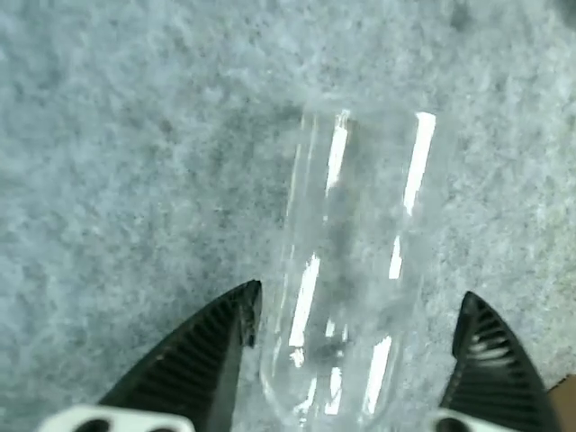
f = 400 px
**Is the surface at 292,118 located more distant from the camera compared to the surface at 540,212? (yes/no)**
No

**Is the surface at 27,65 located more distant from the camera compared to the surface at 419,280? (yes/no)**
No

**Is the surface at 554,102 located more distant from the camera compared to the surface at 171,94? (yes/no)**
Yes

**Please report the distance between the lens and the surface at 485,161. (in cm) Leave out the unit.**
15.4

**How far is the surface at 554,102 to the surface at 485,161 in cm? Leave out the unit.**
4.0

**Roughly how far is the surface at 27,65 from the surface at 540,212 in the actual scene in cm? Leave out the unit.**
18.6

